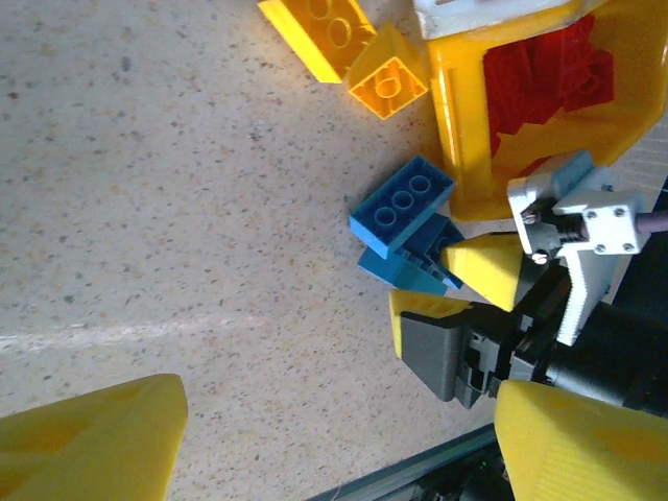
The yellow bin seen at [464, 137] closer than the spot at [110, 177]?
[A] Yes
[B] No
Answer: B
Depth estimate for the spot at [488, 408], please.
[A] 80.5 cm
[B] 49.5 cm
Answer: B
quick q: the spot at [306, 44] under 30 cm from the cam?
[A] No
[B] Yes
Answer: B
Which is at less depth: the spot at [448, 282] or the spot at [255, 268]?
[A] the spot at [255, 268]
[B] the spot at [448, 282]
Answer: A
